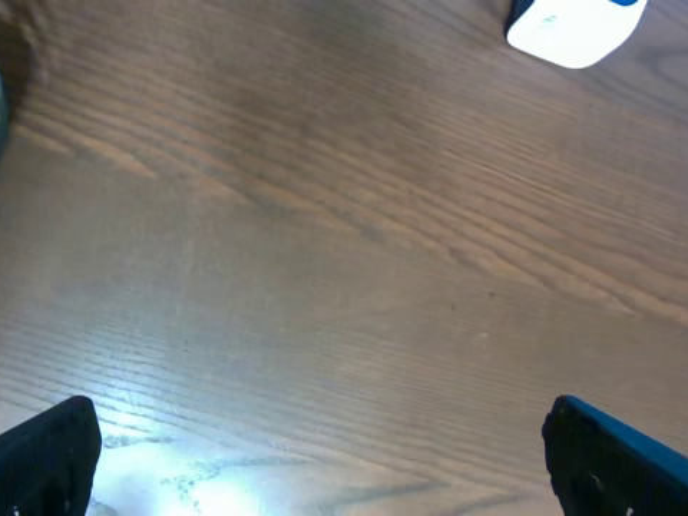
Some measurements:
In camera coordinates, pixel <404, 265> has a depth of 387 mm.
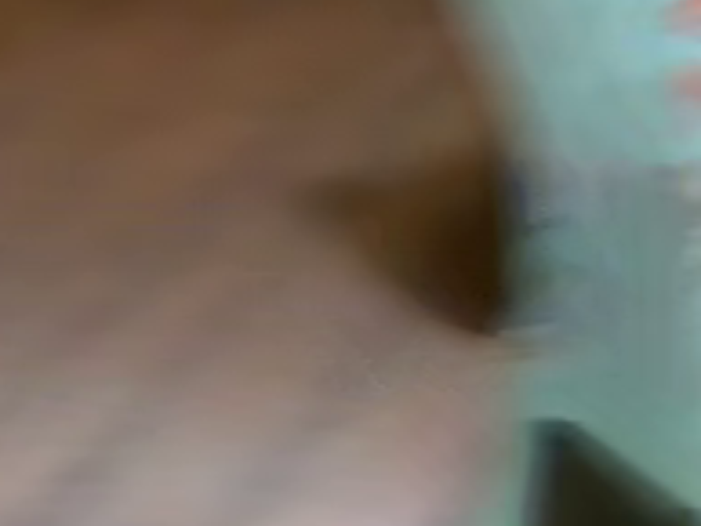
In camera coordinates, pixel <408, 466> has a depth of 162 mm.
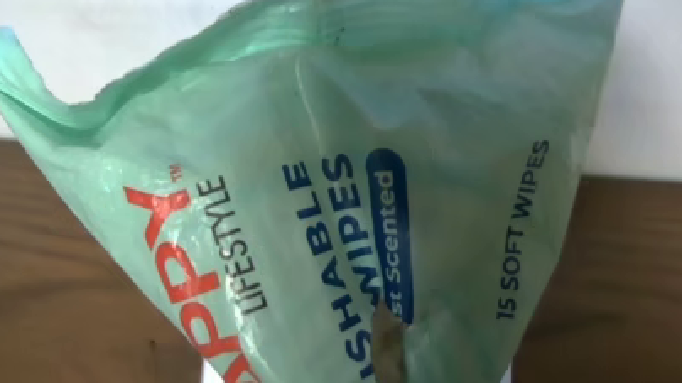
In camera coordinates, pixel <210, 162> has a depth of 68 mm.
